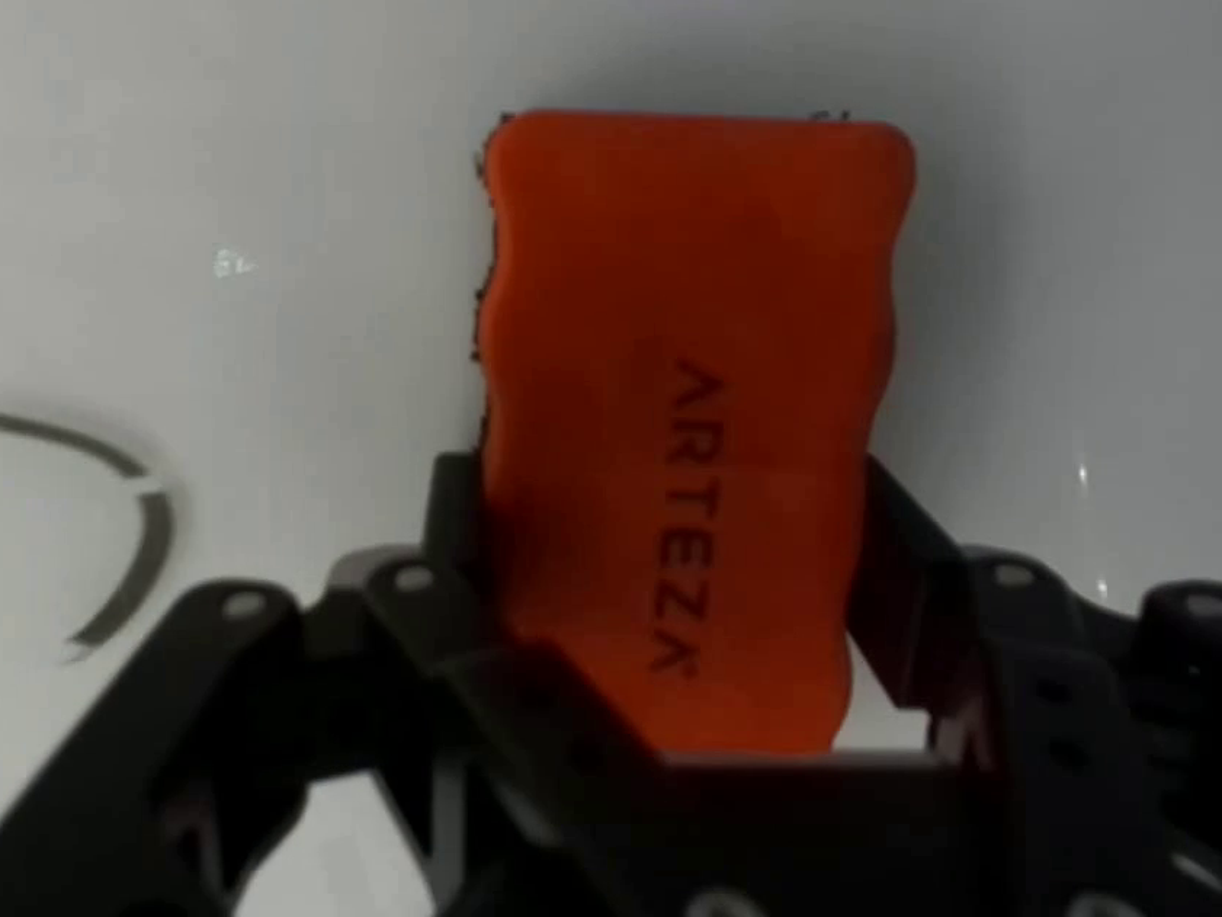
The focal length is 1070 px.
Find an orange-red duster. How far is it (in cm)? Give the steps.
Pixel: (685, 429)
Opposite edges: (485, 427), (866, 442)
Size in the image = √((866 - 485)² + (442 - 427)²) = 381 px
Actual size ≈ 5.0 cm
Distance = focal length × actual size / size in the image = 1070 × 5.0 / 381 = 14.0 cm
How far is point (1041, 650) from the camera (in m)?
0.102
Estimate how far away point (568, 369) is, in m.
0.139
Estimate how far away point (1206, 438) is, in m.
0.184
